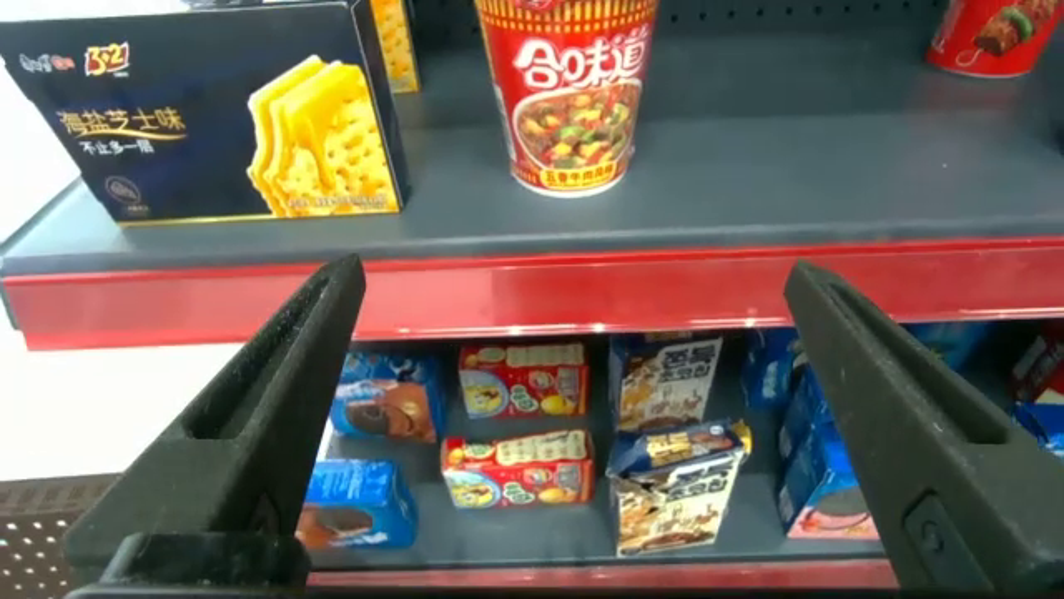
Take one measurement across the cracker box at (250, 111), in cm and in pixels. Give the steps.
Actual size: about 16.3 cm
Endpoints: (48, 125), (392, 102)
Size in the image = sqrt((392 - 48)^2 + (125 - 102)^2) = 345 px
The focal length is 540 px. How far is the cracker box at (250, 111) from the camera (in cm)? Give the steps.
Depth = focal length * actual size / size in the image = 540 * 16.3 / 345 = 25.5 cm
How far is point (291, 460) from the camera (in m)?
0.090
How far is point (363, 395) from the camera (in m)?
0.608
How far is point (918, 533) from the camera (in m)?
0.082
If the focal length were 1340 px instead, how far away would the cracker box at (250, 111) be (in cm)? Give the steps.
Depth = focal length * actual size / size in the image = 1340 * 16.3 / 345 = 63.3 cm
